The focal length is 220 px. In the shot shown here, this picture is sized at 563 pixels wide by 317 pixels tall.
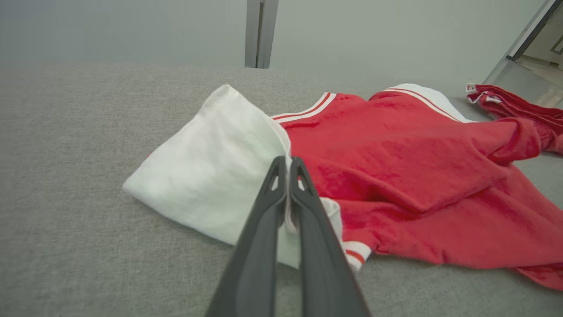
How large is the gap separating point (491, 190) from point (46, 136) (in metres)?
0.374

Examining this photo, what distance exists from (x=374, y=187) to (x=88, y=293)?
0.175 metres

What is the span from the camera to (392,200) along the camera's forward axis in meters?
0.145

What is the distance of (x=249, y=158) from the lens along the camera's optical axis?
0.119 meters

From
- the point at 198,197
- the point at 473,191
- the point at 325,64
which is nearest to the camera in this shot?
the point at 198,197

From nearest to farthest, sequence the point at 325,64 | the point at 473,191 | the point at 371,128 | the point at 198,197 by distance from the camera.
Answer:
1. the point at 198,197
2. the point at 473,191
3. the point at 371,128
4. the point at 325,64

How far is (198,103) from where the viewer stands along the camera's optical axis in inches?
9.11

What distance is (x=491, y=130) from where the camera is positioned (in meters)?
0.168

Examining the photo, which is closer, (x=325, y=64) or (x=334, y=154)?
(x=334, y=154)

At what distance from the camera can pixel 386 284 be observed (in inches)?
5.26

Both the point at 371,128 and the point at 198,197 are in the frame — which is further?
the point at 371,128

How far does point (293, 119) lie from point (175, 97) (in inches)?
5.23

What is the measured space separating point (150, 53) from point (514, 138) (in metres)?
0.703

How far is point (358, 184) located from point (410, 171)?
0.042 meters

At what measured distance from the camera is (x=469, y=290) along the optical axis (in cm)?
14.0

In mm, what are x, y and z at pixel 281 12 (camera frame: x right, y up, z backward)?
(0, 363, -556)

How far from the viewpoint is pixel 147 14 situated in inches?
19.37

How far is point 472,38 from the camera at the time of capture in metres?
0.737

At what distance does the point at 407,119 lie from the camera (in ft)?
0.701

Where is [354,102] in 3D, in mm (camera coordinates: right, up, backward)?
(87, 57, -255)

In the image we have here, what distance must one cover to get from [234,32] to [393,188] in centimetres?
57.8

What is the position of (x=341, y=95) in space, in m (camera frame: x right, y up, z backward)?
(0.075, 0.068, -0.267)

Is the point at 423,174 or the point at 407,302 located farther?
the point at 423,174
